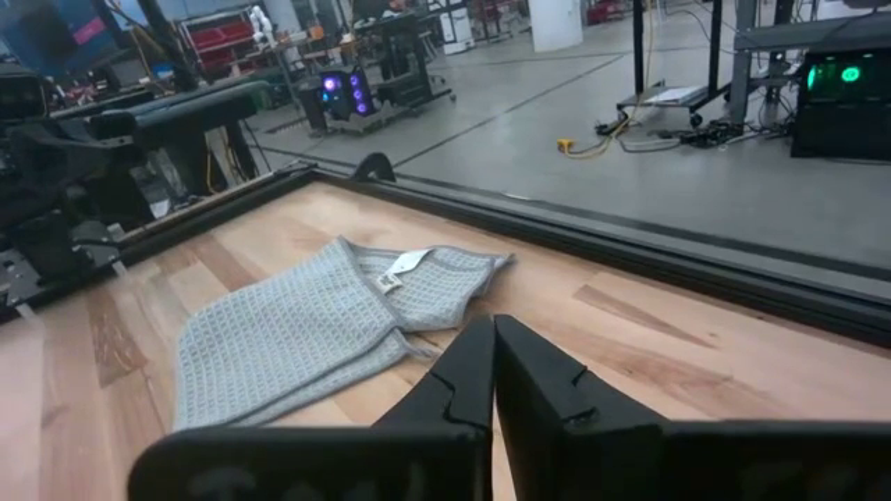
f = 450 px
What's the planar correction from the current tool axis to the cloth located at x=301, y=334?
13.0cm to the left; 13.7cm down

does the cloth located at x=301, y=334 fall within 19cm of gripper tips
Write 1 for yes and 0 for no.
0

